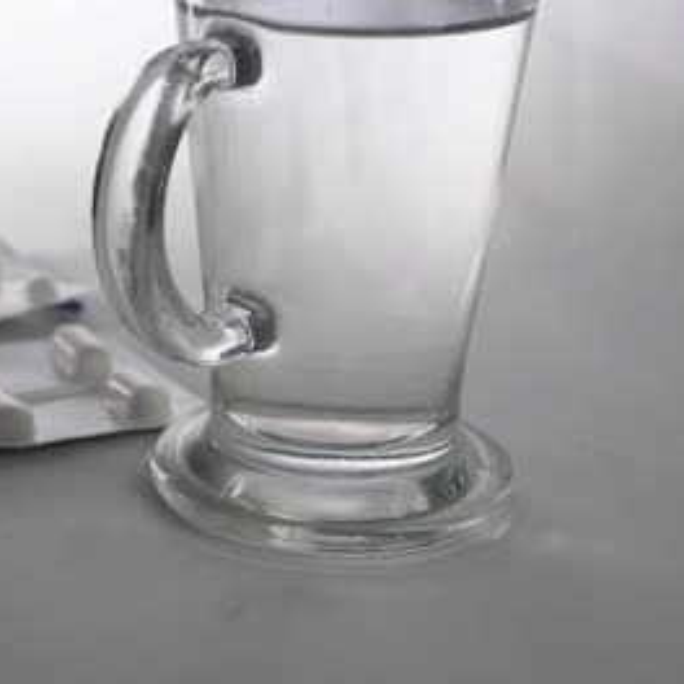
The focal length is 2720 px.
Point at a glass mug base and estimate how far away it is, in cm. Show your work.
Pixel: (335, 496)
Edge pixels: (156, 488), (509, 503)
Span in the image = sqrt((509 - 156)^2 + (503 - 488)^2) = 353 px
True span: about 7.0 cm
Distance = focal length * true span / span in the image = 2720 * 7.0 / 353 = 53.9 cm
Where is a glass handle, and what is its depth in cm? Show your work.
Pixel: (146, 208)
Edge pixels: (161, 53), (174, 358)
Span in the image = sqrt((174 - 161)^2 + (358 - 53)^2) = 305 px
True span: about 5.7 cm
Distance = focal length * true span / span in the image = 2720 * 5.7 / 305 = 50.8 cm
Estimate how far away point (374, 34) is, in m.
0.507
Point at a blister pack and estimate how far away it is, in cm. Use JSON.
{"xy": [9, 397], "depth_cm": 58.3}
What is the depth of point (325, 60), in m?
0.509
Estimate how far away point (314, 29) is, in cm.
50.9
